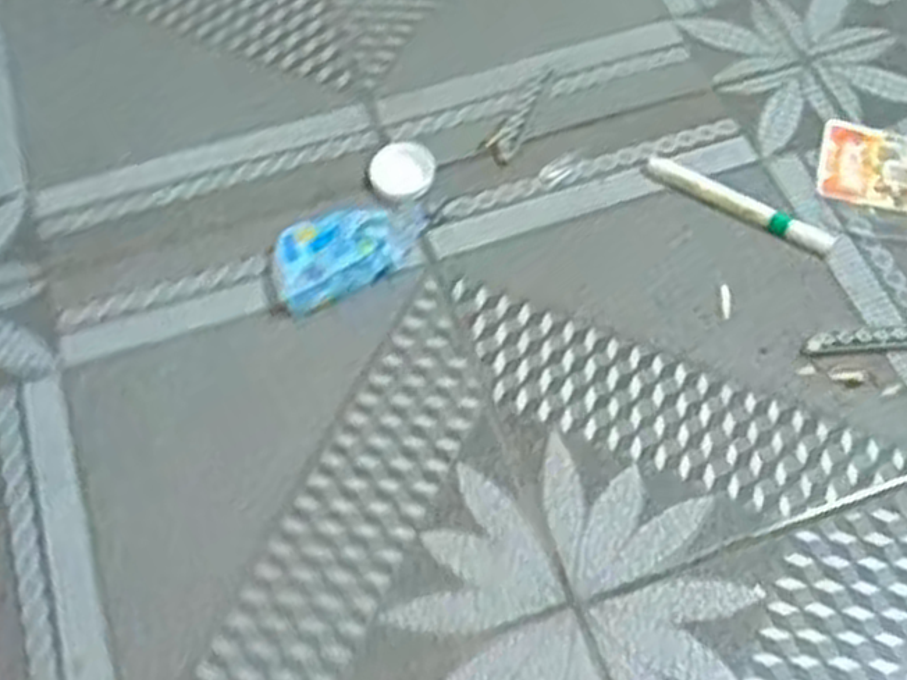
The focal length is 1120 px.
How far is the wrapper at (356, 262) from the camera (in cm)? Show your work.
Edge pixels: (272, 283), (421, 216)
Real size: about 10.1 cm
Apparent size = sqrt((421 - 272)^2 + (283 - 216)^2) = 163 px
Depth = focal length * real size / apparent size = 1120 * 10.1 / 163 = 69.4 cm
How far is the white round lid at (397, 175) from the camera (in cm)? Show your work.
Edge pixels: (366, 171), (436, 171)
Real size: about 4.6 cm
Apparent size = 436 - 366 = 70 px
Depth = focal length * real size / apparent size = 1120 * 4.6 / 70 = 73.6 cm
